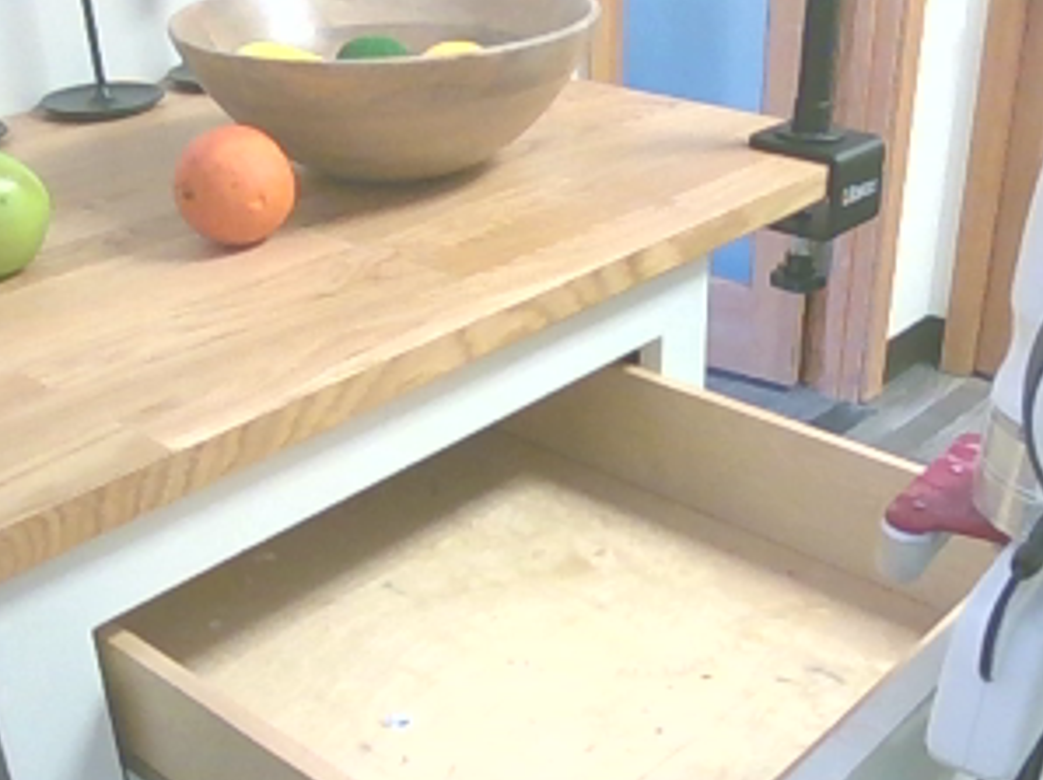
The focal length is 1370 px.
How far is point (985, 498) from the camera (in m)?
0.557
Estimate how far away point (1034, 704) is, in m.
0.534
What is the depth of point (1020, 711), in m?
0.516
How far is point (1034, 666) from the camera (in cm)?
51.2
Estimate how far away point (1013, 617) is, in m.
0.506
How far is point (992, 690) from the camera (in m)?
0.511
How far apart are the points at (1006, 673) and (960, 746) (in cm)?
3.7
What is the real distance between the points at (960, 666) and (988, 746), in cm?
3.2
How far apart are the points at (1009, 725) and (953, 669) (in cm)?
2.8
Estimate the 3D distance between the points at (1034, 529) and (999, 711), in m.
0.070
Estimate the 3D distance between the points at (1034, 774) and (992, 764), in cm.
11.3
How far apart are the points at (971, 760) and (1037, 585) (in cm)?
7.1
